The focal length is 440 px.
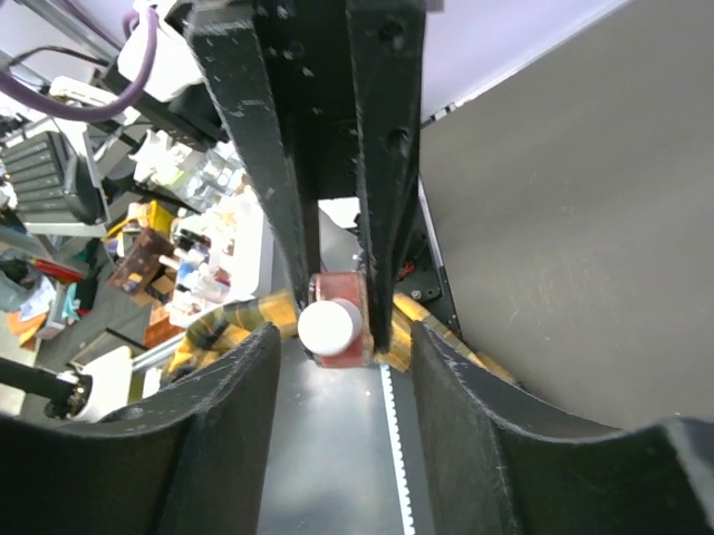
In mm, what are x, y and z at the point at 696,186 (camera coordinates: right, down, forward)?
(383, -95, 487)

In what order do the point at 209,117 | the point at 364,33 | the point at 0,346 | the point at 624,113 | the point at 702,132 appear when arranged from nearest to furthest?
the point at 364,33
the point at 209,117
the point at 702,132
the point at 624,113
the point at 0,346

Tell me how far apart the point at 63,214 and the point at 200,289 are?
270 millimetres

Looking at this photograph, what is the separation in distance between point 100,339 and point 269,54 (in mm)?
2463

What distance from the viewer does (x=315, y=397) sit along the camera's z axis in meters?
0.689

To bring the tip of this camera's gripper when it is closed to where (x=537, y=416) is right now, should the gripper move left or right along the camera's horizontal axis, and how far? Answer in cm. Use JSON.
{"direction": "right", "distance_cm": 3.5}

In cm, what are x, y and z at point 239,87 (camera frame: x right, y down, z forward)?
(-3.7, -5.7, 13.6)

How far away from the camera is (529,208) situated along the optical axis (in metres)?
0.599

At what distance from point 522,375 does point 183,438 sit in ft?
1.705

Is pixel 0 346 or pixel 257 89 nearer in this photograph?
pixel 257 89

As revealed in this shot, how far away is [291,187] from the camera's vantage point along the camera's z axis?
0.154 meters

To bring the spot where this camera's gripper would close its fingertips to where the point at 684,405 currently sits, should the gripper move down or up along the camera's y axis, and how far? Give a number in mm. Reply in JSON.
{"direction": "down", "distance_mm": 110}

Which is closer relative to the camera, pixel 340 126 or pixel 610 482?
pixel 610 482

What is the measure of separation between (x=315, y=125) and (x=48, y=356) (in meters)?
3.945

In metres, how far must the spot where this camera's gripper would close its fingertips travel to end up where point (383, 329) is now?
0.023

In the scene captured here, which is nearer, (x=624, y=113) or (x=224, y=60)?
(x=224, y=60)

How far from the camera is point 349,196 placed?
0.208 metres

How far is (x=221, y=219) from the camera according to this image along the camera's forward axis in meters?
1.005

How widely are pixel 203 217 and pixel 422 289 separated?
0.635 m

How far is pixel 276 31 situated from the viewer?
137 millimetres

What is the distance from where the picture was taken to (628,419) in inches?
17.37

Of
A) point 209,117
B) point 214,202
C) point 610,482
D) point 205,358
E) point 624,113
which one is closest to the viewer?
point 610,482

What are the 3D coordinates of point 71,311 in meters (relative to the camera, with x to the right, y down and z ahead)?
(-2.112, 0.299, 3.208)

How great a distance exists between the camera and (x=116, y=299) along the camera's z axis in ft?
9.712

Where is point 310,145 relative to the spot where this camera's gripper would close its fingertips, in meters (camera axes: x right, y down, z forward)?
(-0.015, -0.072, 0.030)

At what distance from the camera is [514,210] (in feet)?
2.010

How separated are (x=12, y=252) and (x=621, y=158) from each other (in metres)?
4.329
